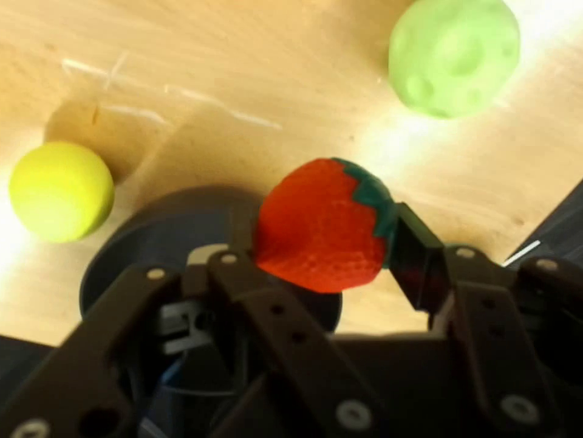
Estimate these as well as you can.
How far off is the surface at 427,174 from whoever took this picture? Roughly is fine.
About 309 millimetres.
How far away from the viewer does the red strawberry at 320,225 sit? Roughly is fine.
About 143 millimetres.
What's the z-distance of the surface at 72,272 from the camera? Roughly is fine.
About 331 millimetres.
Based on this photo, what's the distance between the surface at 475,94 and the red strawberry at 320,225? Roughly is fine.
About 132 millimetres.
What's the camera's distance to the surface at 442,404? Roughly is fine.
About 80 millimetres.
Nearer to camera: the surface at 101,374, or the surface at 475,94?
The surface at 101,374.
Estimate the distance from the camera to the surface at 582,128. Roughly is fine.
About 311 millimetres.
